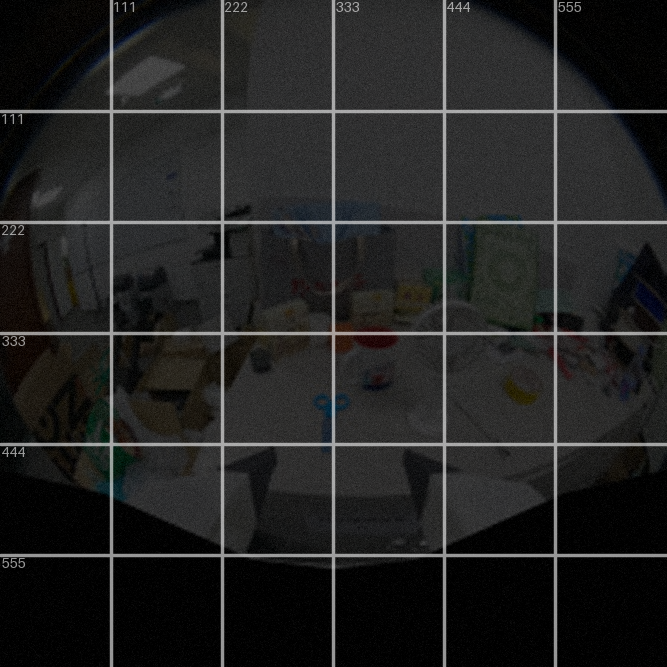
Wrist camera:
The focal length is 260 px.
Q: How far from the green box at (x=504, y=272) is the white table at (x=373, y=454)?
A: 588 mm
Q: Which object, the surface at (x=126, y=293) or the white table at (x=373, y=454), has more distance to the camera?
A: the surface at (x=126, y=293)
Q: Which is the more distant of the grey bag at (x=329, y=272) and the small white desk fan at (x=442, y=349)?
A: the grey bag
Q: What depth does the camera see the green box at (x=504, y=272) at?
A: 589 mm
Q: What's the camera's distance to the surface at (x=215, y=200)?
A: 2360 mm
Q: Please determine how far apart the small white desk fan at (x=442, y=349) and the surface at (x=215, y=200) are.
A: 2904 mm
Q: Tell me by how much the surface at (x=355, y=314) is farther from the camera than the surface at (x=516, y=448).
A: 279 mm
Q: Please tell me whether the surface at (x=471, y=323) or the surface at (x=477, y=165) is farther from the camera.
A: the surface at (x=477, y=165)
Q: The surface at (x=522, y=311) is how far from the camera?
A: 578 mm
